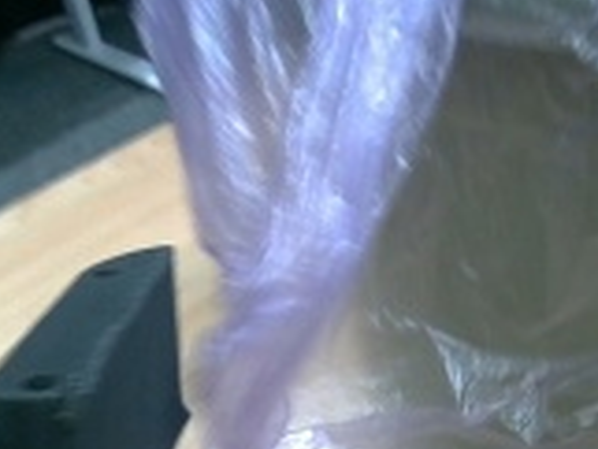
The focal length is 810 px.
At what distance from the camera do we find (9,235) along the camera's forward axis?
42.4cm

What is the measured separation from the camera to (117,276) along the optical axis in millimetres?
97

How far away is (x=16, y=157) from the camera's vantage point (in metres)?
1.78

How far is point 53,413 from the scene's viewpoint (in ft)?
0.23

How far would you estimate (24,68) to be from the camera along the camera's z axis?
2123mm

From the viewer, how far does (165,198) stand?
43.5cm

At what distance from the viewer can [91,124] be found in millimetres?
1858

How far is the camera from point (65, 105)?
6.380ft

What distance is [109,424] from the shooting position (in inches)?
3.12
